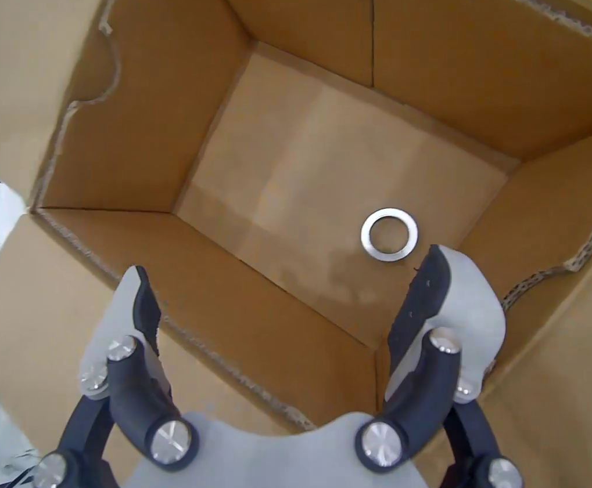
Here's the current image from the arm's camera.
From where this photo was taken, how far away is the point at [56, 369], in cm?
16.8 centimetres.
How far does the camera sit from the point at [483, 26], in cm?
12.9 centimetres.
What's the z-distance of the point at [27, 112] from the camera, in cm?
18.2 centimetres.
